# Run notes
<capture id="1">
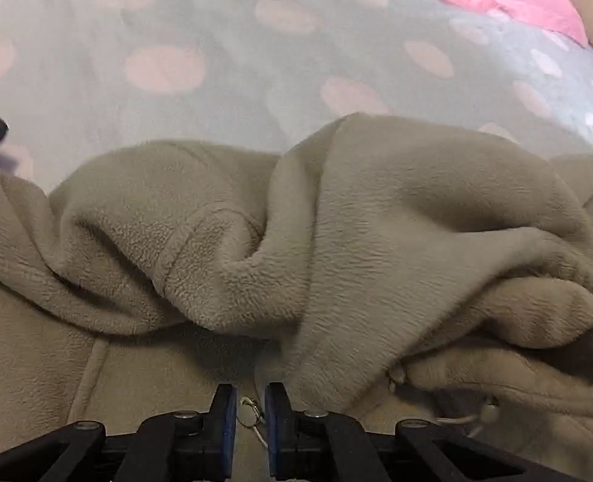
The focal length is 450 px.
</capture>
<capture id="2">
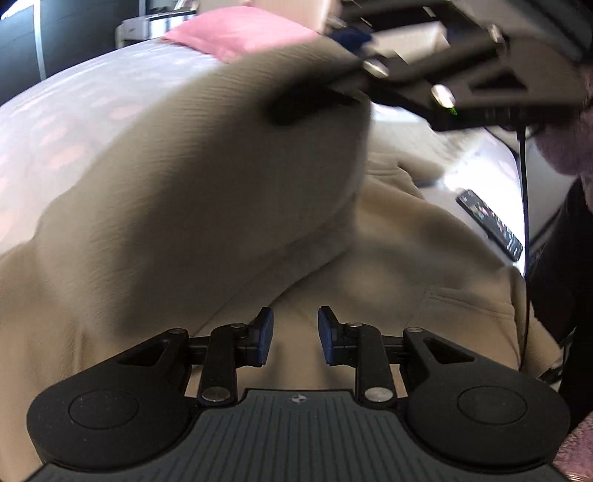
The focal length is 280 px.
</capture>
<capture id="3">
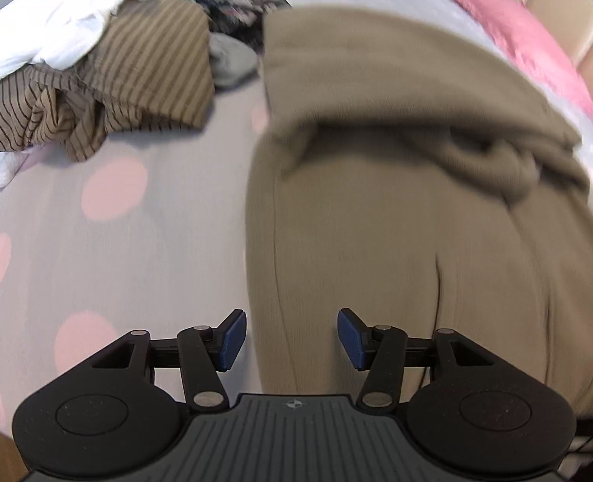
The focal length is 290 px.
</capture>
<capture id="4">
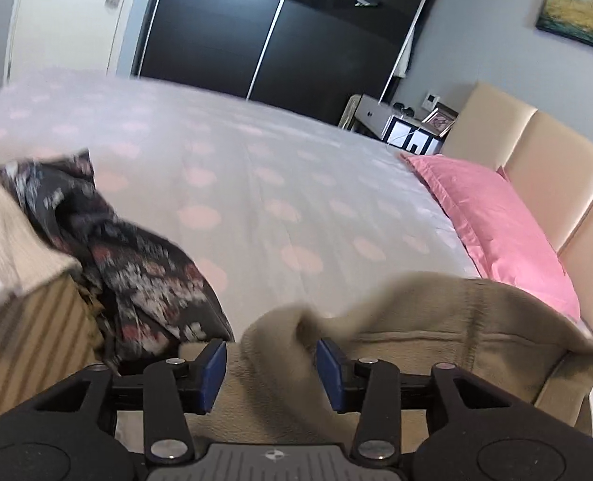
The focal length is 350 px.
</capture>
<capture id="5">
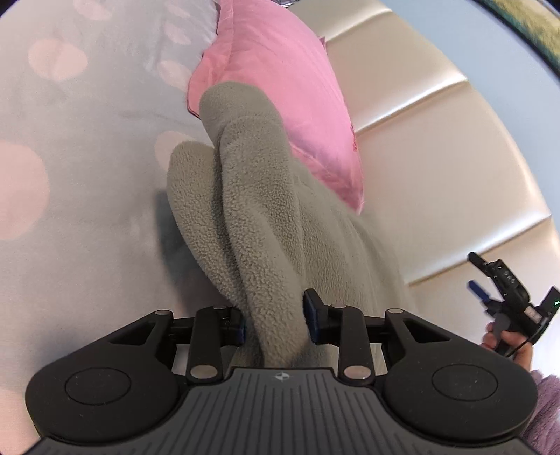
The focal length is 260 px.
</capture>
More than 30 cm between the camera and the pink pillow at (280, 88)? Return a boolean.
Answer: True
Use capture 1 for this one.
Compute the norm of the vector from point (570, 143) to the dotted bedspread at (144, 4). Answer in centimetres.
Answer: Approx. 58.0 cm
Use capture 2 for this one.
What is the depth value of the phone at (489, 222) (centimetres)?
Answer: Approx. 36.3 cm
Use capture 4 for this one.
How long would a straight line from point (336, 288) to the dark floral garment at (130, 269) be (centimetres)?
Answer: Approx. 33.5 cm
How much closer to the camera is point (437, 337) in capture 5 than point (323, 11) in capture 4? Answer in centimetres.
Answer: 186.0 cm
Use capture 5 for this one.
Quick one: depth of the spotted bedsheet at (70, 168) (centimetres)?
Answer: Approx. 14.5 cm
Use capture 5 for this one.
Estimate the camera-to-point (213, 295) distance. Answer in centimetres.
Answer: Approx. 22.1 cm
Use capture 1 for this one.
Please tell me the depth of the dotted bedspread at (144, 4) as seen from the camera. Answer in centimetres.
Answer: Approx. 42.3 cm
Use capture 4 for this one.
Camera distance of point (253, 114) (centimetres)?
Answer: Approx. 120.3 cm
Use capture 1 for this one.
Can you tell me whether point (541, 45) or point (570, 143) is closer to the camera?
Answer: Point (570, 143)
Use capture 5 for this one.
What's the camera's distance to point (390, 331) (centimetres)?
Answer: Approx. 8.5 cm
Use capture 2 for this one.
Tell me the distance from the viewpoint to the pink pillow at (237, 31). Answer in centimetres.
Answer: Approx. 69.5 cm
